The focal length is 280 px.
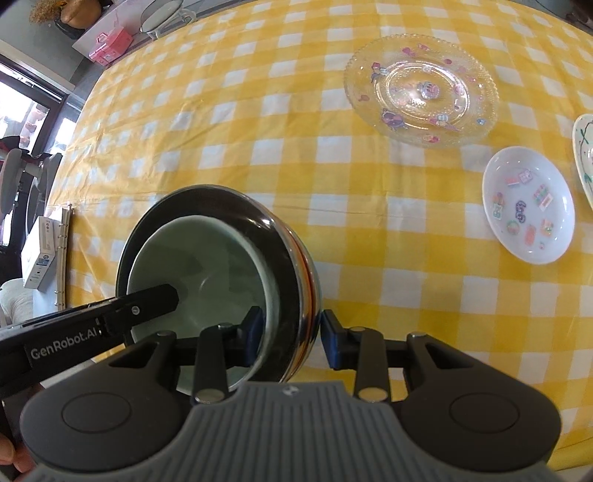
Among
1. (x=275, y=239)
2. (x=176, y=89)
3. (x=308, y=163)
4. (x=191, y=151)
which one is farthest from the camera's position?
(x=176, y=89)

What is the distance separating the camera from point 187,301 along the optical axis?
0.16 metres

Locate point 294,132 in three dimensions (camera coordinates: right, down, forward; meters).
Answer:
(0.002, -0.108, 0.241)

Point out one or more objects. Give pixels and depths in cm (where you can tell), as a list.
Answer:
- small white dish (528, 204): 16.2 cm
- desk chair (9, 179)
- clear glass plate (420, 88)
- window (26, 111)

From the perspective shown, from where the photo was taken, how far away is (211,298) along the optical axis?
0.529ft

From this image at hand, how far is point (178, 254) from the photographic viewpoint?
0.15 m

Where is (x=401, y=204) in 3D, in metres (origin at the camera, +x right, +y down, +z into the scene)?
(0.084, -0.035, 0.200)

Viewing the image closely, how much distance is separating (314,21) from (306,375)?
392 millimetres

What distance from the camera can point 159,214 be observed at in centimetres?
13.7

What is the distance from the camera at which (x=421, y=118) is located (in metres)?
0.20

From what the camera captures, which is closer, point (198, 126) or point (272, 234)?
point (272, 234)

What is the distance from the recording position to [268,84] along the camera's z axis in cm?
26.2

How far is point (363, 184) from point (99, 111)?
518mm

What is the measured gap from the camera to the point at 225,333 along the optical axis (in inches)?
3.67

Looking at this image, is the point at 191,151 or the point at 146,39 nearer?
the point at 191,151

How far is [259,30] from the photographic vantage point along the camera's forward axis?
11.35 inches

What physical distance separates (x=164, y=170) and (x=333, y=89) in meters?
0.20

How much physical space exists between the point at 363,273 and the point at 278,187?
0.336 ft
